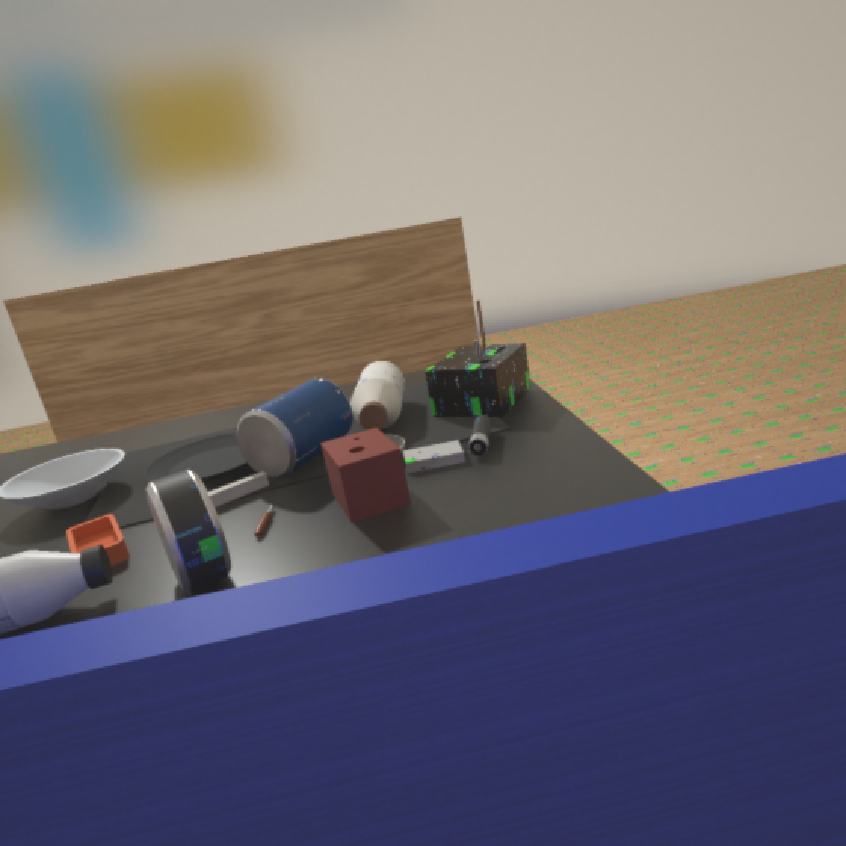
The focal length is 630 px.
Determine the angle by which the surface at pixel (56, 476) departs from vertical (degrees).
50
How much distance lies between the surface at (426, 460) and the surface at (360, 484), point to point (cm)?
9.7
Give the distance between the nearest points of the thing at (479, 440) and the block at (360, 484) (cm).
8.0
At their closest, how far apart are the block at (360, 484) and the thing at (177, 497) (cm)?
10.3
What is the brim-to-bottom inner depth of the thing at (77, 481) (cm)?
2.9
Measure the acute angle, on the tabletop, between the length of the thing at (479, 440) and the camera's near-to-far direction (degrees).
13
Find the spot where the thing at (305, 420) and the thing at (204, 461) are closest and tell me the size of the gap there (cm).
1.0
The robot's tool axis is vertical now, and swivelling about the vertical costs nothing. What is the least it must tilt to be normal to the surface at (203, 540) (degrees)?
81
